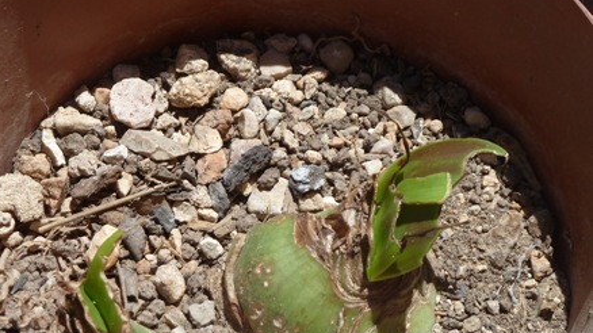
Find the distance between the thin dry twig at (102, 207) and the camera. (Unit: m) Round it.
0.45 metres

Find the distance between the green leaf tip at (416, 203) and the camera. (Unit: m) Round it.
0.37 metres

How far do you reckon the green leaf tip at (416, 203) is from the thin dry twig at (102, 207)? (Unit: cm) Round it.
13 centimetres

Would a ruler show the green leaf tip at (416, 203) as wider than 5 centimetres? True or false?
false

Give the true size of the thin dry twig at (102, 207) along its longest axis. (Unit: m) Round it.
0.05 metres

